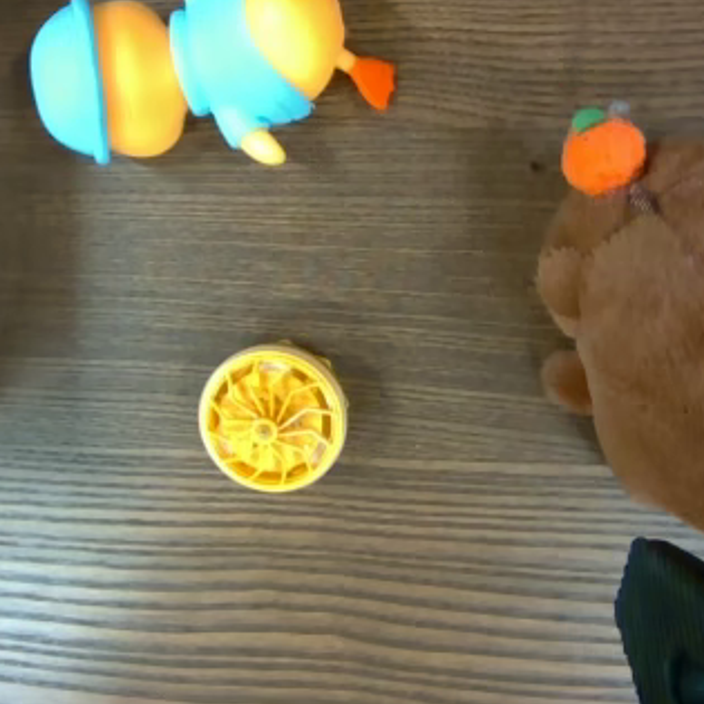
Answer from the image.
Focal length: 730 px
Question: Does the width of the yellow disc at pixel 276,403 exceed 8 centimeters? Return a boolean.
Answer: False

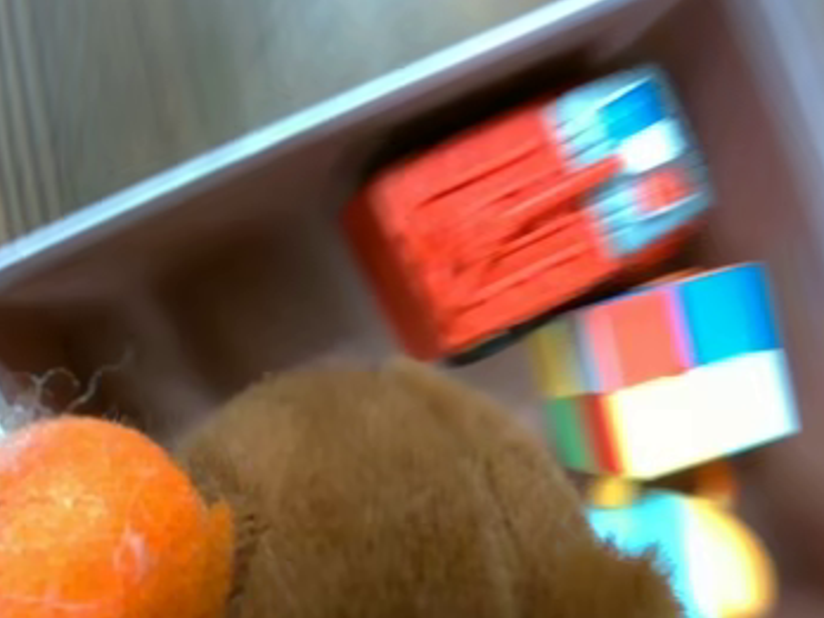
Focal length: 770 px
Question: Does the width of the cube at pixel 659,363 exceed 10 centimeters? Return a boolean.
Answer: False

